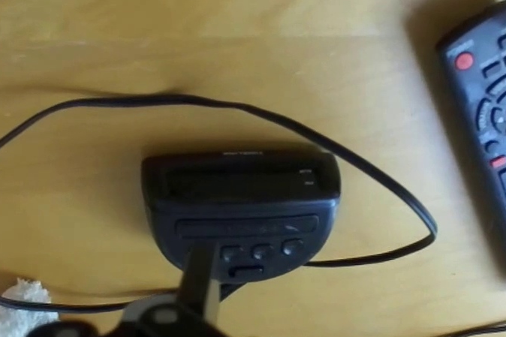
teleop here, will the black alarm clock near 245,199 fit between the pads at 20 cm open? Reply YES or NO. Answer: YES
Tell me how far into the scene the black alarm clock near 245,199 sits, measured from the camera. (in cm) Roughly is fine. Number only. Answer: 26
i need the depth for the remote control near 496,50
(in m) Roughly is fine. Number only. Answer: 0.26
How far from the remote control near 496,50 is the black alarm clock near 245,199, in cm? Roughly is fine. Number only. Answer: 14
